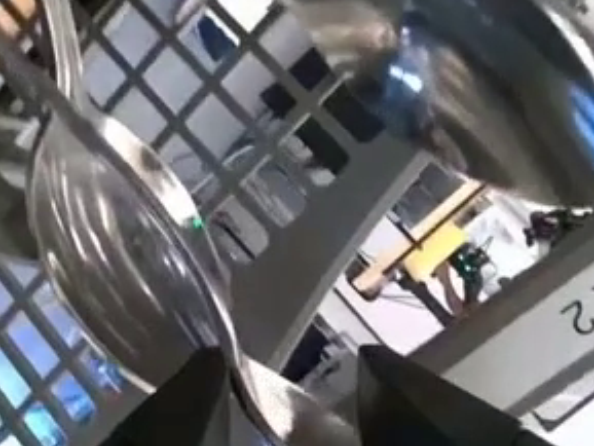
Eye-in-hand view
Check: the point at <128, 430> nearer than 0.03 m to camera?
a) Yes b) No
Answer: b) No
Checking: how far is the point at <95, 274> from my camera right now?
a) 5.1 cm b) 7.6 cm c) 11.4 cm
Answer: c) 11.4 cm
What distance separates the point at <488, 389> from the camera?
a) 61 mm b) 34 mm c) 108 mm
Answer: c) 108 mm
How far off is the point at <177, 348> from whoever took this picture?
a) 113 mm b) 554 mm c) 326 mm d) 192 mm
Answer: a) 113 mm
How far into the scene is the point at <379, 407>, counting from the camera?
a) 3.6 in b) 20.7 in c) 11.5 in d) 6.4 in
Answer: a) 3.6 in
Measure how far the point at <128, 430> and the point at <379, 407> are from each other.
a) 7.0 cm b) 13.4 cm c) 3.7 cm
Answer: c) 3.7 cm
